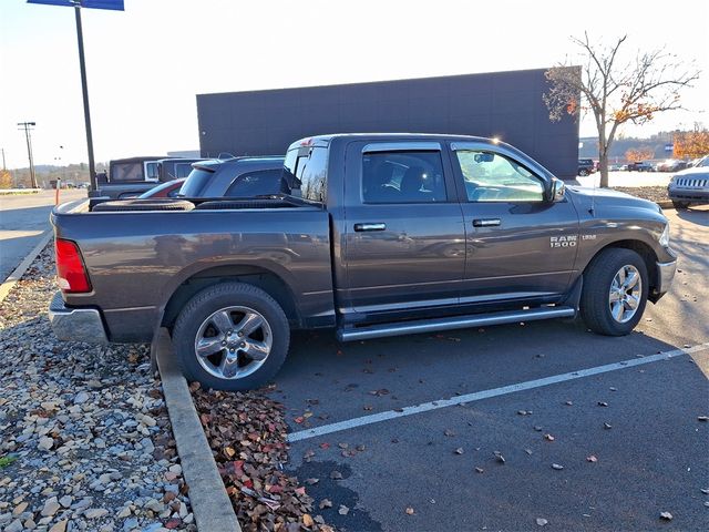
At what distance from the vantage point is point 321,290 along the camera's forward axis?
4.58 m

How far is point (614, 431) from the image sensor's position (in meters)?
3.77

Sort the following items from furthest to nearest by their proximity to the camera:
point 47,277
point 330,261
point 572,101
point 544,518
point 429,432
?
point 572,101 > point 47,277 > point 330,261 > point 429,432 > point 544,518

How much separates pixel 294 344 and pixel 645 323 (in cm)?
378

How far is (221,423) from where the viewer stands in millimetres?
3793

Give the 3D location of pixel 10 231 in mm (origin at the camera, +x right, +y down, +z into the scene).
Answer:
(-9404, -954, 15562)

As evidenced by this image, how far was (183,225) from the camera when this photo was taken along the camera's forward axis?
4168 millimetres

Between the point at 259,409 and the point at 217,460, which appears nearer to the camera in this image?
the point at 217,460

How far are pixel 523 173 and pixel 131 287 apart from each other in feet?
11.6

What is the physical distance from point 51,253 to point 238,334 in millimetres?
8470

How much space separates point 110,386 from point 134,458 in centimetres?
124

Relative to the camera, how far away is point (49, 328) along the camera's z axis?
19.0ft

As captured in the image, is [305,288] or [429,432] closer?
[429,432]

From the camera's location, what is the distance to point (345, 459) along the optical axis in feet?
11.5

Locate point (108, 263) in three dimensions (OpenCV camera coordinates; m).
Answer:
(-1.75, -0.02, 4.04)

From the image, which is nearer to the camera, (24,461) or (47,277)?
(24,461)

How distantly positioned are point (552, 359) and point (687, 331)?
174 centimetres

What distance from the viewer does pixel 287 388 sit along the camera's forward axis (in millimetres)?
4594

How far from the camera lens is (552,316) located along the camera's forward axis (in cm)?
521

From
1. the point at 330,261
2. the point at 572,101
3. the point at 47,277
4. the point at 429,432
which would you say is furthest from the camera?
the point at 572,101

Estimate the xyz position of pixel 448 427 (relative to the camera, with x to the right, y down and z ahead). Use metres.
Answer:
(0.64, 1.10, 3.87)

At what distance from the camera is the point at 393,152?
4.90 metres

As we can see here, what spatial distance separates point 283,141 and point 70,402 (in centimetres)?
3175
